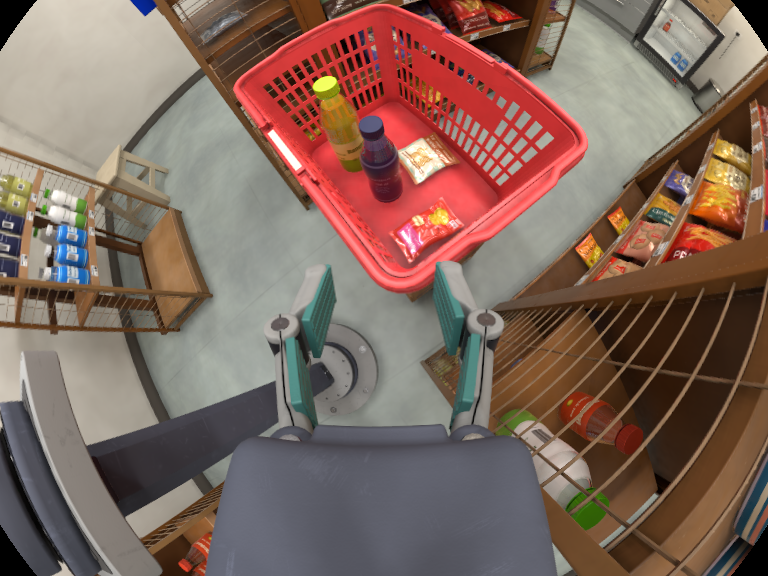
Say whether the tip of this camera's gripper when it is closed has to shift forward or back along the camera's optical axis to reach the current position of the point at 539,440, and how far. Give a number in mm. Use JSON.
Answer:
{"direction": "forward", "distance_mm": 104}

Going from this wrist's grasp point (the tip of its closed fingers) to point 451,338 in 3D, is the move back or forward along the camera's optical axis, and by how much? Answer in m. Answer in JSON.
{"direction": "back", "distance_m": 0.025}

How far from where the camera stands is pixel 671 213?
47.6 cm

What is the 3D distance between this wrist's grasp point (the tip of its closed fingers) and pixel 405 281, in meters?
0.123

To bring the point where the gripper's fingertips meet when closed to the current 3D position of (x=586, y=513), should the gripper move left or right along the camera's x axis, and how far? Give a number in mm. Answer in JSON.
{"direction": "right", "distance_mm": 166}

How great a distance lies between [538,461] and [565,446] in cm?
3.5

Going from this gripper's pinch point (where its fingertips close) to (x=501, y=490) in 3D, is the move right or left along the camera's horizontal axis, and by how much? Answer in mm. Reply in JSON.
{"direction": "right", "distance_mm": 23}

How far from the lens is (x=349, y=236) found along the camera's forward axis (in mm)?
270

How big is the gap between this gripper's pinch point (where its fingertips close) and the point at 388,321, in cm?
88.6

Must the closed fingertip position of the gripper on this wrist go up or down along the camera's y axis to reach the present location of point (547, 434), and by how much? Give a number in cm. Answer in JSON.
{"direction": "down", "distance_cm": 17.0}

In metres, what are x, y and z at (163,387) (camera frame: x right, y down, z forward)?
(-1.261, 0.569, 1.122)

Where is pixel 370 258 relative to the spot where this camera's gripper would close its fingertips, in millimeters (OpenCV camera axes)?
(-13, -32, 126)

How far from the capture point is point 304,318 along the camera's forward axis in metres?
0.105

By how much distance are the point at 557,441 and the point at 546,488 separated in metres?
0.064

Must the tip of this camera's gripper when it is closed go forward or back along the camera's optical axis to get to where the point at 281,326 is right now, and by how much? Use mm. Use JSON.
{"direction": "back", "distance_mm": 37}

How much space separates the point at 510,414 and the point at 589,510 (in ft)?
0.718

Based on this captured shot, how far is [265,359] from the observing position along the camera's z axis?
3.471 ft

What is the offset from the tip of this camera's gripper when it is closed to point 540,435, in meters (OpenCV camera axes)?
(0.185, 0.171, 0.115)

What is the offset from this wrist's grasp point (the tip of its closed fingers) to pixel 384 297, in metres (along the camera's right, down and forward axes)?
(0.002, 0.032, 0.889)

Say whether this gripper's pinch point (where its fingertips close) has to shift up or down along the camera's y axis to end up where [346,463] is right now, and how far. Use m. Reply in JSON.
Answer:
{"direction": "down", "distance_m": 0.032}
